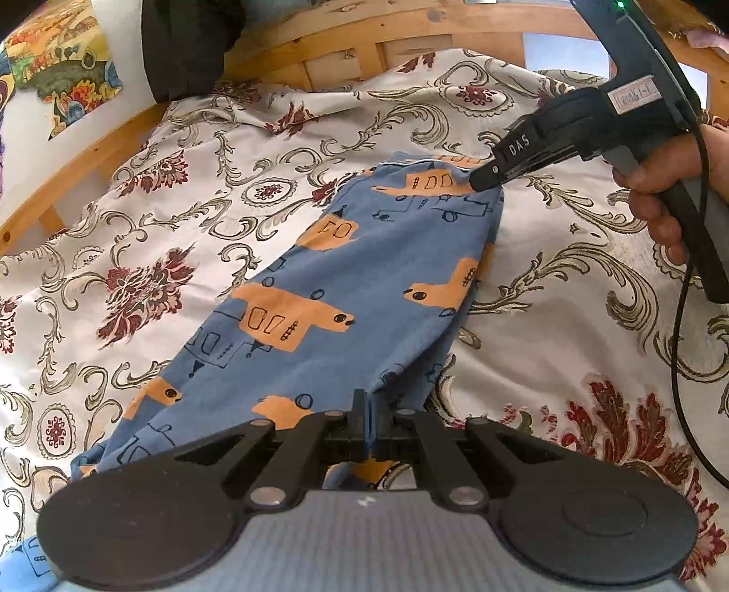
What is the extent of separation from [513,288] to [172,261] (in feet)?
1.215

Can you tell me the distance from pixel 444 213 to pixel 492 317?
0.355ft

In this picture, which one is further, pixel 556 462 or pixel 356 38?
pixel 356 38

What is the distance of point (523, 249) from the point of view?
242 millimetres

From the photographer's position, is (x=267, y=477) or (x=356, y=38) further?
(x=356, y=38)

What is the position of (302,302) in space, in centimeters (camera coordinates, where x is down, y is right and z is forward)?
(-1.0, -4.7, 24.0)

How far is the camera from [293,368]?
209mm

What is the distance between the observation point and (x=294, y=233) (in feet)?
1.060

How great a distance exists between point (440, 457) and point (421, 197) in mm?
262

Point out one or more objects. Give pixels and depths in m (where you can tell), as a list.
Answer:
- black cable (674, 354)
- patterned bedspread (570, 292): 0.201 m
- pants (346, 292): 0.241 m

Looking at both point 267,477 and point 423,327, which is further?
point 423,327

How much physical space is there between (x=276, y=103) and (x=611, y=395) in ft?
2.035

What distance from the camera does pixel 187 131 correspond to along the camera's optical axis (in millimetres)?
509

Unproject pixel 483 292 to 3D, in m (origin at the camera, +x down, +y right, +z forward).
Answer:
(-0.017, 0.082, 0.230)

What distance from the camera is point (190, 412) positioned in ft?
0.646

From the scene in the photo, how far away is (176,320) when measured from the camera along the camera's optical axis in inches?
11.36

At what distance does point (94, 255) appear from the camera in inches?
14.90

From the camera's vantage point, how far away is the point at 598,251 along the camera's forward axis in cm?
21.0
